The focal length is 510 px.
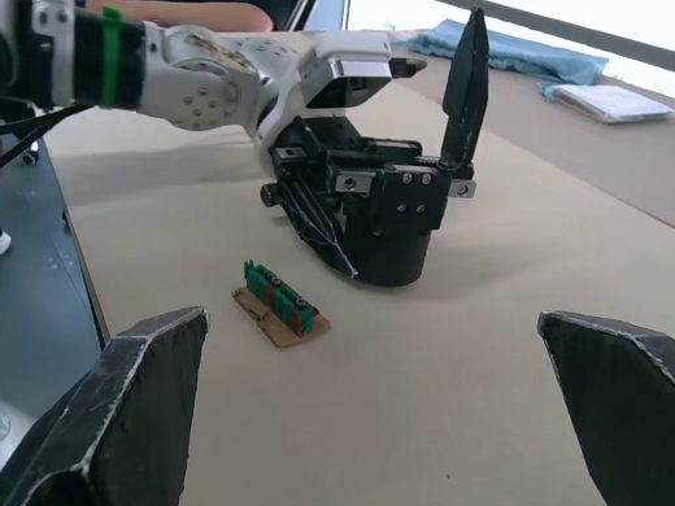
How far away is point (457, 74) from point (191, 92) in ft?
0.56

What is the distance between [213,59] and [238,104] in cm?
3.2

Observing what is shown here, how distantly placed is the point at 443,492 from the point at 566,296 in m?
0.15

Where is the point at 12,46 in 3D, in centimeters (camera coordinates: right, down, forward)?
(-17.2, -11.0, 27.5)

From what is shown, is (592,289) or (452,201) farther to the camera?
(452,201)

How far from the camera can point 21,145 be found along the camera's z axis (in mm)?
369

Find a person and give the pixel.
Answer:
(203, 3)

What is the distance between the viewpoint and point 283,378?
223mm

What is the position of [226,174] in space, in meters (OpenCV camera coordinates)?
(-0.082, -0.057, 0.383)

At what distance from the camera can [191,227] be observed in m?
0.32

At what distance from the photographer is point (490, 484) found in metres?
0.18

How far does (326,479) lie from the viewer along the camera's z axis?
18.3 centimetres

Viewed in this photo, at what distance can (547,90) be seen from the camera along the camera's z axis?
0.62 metres

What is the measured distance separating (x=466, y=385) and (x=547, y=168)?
11.05 inches

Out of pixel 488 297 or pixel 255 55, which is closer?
pixel 488 297

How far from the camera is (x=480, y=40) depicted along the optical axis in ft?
0.79

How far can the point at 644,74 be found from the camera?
836 millimetres

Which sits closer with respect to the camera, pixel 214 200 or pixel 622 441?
pixel 622 441
